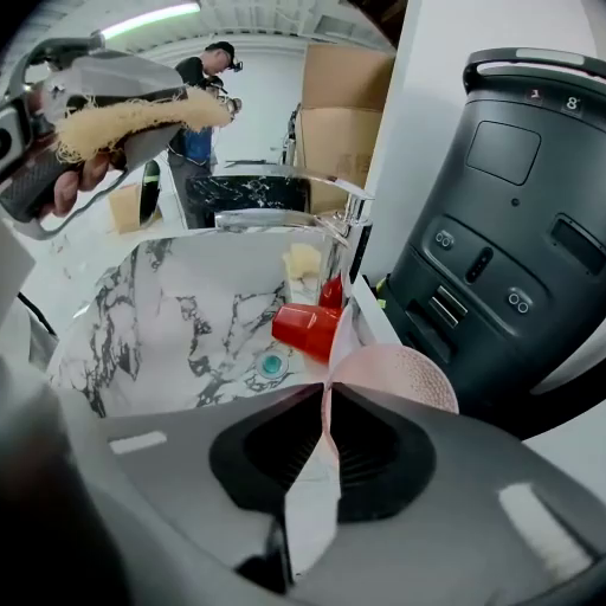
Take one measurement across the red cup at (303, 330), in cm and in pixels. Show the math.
Physical size ≈ 5.2 cm
Opposite edges: (298, 350), (310, 305)
Size in the image = √((310 - 298)² + (350 - 305)²) = 47 px
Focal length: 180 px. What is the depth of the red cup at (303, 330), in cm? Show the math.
Depth = focal length · physical size / size in the image = 180 · 5.2 / 47 = 19.9 cm
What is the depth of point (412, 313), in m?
0.599
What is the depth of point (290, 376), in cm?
33.7
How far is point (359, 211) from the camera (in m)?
0.161
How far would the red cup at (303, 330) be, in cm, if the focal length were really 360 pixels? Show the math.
Depth = focal length · physical size / size in the image = 360 · 5.2 / 47 = 39.8 cm
